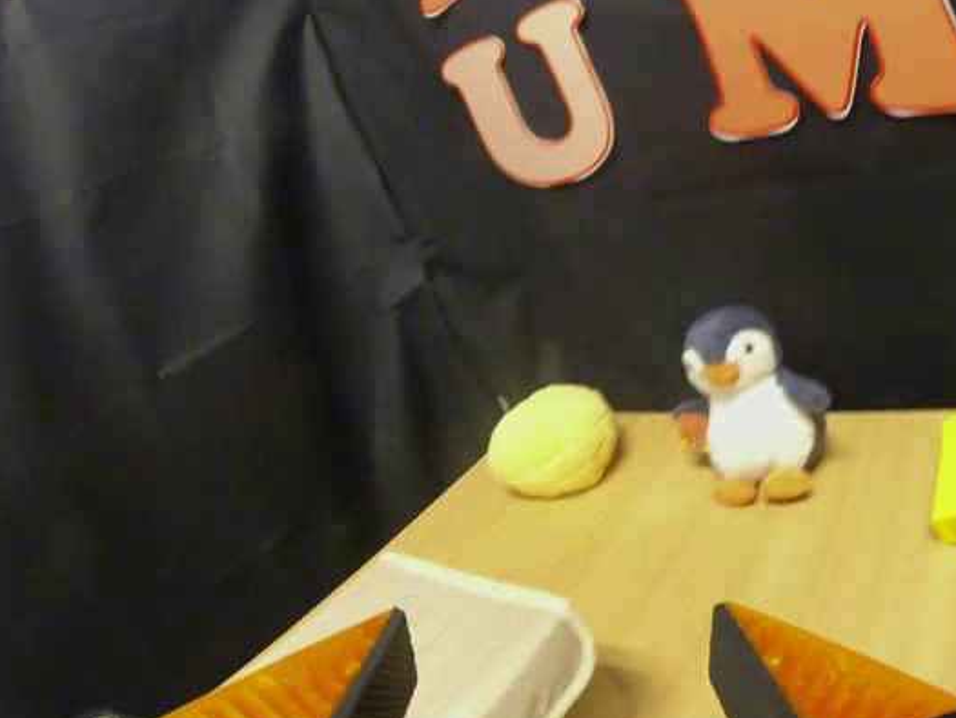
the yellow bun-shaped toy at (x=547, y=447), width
16.1 centimeters.
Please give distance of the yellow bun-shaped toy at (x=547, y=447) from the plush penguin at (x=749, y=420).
24.9 centimeters.
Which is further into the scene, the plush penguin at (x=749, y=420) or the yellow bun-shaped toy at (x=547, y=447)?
The yellow bun-shaped toy.
